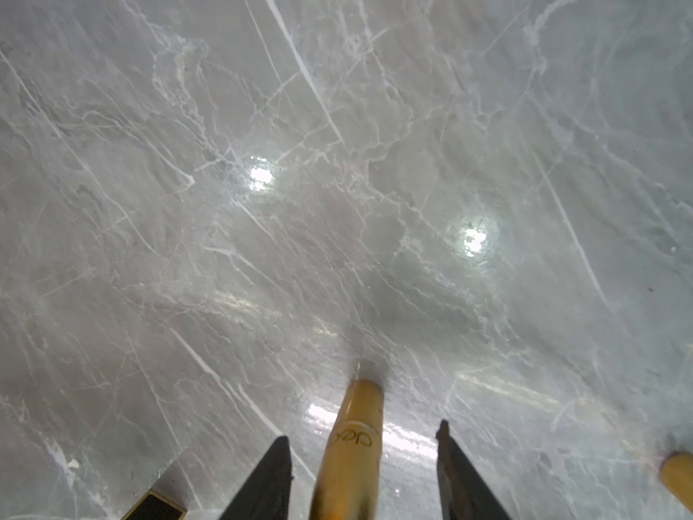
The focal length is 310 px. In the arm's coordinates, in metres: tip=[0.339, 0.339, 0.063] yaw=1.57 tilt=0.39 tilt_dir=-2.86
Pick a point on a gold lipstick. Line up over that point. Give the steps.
Gold lipstick: pixel (353, 462)
Going straight down, the gripper lands at: (366, 453)
Offset right in the picture: about -0.004 m
Offset up in the picture: about -0.001 m
Picture right, in the arm's axes = (cos(yaw), sin(yaw)) = (cos(1.57), sin(1.57)) = (0.001, 1.000)
Picture up, in the arm's axes = (-sin(yaw), cos(yaw)) = (-1.000, 0.001)
Move = offset right * picture right + offset up * picture up = -0.004 * (0.001, 1.000) + (-0.001) * (-1.000, 0.001) = (0.001, -0.004) m
Goal = tip + move = (0.339, 0.339) + (0.001, -0.004) = (0.340, 0.335) m
Length of the move = sqrt(0.001^2 + (-0.004)^2) = 0.004 m
Lined up to begin with (within 0.02 m)? 0.004 < 0.02, so yes
